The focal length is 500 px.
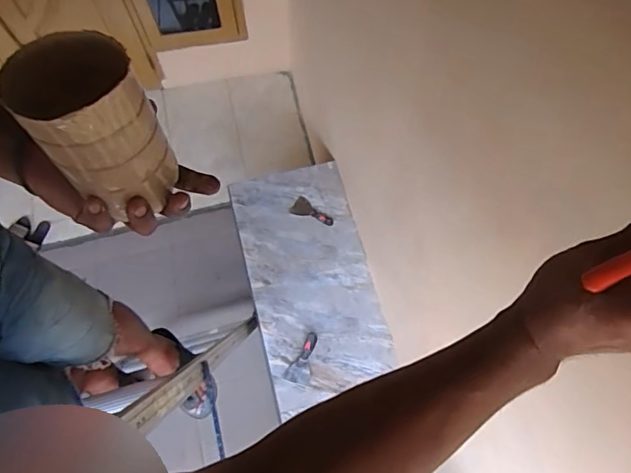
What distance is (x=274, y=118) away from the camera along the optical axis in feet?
9.151

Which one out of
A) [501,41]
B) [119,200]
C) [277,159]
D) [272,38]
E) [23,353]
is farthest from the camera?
[277,159]

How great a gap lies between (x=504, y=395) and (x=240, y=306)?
2.021 m

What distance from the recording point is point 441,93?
2.228m

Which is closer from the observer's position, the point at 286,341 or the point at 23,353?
the point at 23,353

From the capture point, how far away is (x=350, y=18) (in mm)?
2276

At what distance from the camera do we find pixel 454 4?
196.7 centimetres

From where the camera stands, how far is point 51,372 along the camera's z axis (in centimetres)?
82.1

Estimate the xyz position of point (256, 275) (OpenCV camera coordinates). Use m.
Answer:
(-0.227, 0.151, 1.960)

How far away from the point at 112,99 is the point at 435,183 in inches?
76.24

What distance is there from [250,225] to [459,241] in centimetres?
83.6

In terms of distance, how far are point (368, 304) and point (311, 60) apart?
4.304 feet

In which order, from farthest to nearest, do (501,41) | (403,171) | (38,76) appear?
1. (403,171)
2. (501,41)
3. (38,76)

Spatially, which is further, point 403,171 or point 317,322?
point 403,171

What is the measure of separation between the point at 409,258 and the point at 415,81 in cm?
81.3

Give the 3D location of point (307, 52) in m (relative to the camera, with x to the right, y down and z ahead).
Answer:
(-0.039, -0.928, 2.536)

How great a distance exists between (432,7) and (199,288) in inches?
64.49

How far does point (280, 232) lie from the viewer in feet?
6.688

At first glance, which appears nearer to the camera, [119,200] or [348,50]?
[119,200]

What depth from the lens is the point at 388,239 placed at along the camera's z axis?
2.168m

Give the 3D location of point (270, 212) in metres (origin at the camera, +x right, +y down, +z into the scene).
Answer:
(-0.182, -0.099, 2.064)

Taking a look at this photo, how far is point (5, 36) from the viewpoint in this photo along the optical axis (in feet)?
6.961

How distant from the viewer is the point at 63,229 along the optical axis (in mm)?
2534
